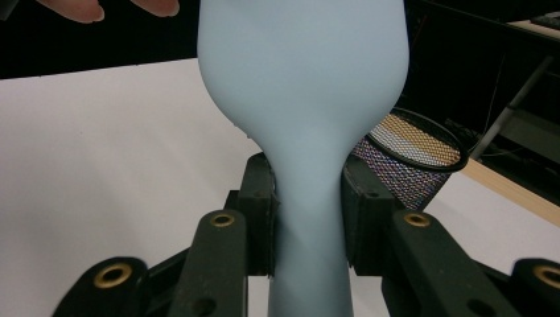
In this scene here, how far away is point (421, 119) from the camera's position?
0.844 ft

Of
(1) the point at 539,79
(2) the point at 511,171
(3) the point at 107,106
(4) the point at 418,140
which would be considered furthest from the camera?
(2) the point at 511,171

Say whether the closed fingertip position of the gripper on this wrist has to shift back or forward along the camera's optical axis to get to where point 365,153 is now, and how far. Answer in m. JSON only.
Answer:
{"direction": "forward", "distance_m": 0.112}

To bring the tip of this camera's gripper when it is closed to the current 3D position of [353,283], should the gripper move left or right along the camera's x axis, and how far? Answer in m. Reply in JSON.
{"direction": "right", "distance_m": 0.050}

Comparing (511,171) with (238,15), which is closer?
(238,15)

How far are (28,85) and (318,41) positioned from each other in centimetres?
44.8

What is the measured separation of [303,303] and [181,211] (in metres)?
0.197

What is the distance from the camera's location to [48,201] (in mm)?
239

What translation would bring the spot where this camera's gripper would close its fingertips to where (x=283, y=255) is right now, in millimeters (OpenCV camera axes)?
(-8, 22, -28)

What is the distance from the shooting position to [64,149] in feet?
0.946

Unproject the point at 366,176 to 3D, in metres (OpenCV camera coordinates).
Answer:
(0.026, 0.005, 0.085)

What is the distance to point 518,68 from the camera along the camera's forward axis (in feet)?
4.600

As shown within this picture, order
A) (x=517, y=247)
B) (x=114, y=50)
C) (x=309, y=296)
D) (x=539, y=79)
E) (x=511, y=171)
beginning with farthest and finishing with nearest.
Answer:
(x=511, y=171), (x=539, y=79), (x=114, y=50), (x=517, y=247), (x=309, y=296)

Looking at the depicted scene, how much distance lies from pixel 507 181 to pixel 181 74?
52.1 cm

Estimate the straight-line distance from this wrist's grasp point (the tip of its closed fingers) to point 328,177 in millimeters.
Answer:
30

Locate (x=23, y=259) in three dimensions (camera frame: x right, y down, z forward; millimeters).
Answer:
(-179, 71, 199)

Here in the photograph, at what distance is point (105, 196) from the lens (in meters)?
0.252

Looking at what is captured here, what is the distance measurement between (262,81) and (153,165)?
25.2 cm

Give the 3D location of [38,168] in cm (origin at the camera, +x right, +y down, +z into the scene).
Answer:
(-22.3, 1.0, 26.4)

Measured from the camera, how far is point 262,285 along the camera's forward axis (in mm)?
213

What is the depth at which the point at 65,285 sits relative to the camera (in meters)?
0.190

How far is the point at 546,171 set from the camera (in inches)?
65.70

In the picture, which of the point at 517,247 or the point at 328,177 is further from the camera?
the point at 517,247

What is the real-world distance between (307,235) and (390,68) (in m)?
0.051

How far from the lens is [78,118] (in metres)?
0.330

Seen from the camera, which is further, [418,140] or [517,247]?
[517,247]

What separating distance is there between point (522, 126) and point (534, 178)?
0.465m
